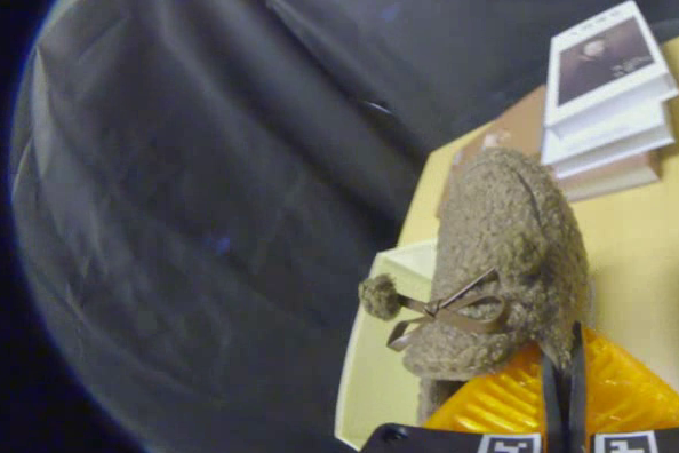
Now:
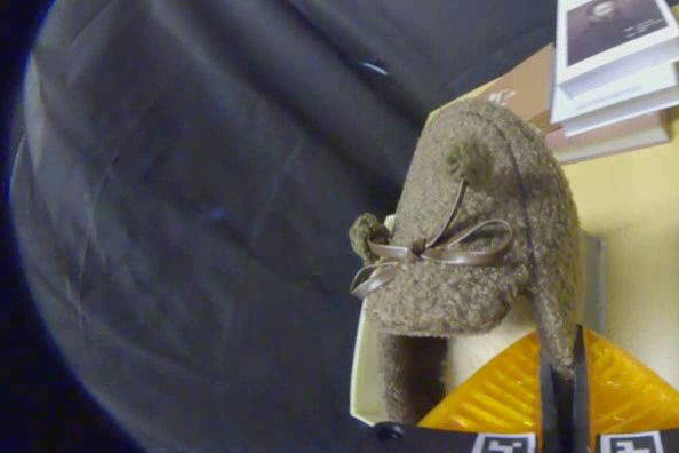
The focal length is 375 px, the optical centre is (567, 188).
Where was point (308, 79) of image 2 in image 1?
[310, 115]
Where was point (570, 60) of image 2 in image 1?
[561, 100]
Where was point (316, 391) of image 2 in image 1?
[307, 415]
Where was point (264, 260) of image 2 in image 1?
[265, 291]
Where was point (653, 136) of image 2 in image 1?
[642, 177]
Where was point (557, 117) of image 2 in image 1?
[547, 159]
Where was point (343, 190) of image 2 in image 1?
[345, 227]
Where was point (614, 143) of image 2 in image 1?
[605, 183]
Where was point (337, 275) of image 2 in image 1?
[337, 310]
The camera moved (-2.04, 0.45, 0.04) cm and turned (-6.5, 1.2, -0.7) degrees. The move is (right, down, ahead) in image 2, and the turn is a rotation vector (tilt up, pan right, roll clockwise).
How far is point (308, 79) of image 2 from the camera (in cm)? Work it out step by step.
Match in image 1: (310, 115)
Lens distortion: too large to triangulate
Estimated depth ~ 74.9 cm
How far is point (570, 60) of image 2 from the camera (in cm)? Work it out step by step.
Match in image 1: (561, 100)
Lens distortion: too large to triangulate
Estimated depth ~ 46.0 cm
